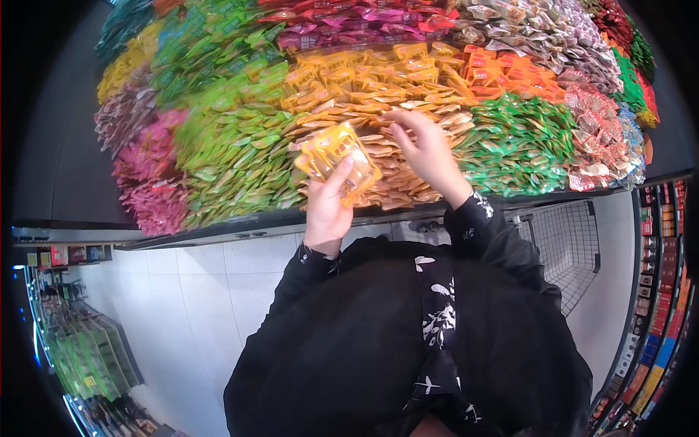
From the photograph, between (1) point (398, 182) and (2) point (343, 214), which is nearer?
(2) point (343, 214)

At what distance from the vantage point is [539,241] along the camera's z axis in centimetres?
86.0

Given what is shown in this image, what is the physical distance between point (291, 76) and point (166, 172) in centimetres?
34.4

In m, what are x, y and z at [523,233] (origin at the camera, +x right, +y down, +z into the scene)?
(0.773, 0.025, 0.845)

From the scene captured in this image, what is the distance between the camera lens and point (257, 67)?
0.992 ft

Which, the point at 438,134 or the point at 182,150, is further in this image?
the point at 182,150

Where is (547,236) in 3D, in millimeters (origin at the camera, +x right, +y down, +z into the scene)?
(974, 43, 847)

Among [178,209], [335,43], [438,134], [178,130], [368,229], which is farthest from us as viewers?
[368,229]

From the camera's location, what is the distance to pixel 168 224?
1.434 feet

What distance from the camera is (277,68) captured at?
0.311 m

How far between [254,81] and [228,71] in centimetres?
6.0

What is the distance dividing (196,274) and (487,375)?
1.923 m

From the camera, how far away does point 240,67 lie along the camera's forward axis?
0.942ft

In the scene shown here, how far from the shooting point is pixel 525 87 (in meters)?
0.267

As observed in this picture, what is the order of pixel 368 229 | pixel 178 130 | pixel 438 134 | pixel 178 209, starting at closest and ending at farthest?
pixel 438 134 < pixel 178 130 < pixel 178 209 < pixel 368 229

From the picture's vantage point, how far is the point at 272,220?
669mm

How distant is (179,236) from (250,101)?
2.303 ft

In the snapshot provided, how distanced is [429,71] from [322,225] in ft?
1.012

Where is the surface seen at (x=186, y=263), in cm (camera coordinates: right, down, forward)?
(-140.5, 29.2, 143.4)

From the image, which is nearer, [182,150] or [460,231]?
[460,231]

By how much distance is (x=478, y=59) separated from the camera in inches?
11.00

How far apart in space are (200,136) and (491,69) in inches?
22.64

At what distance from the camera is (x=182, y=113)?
33.0 centimetres
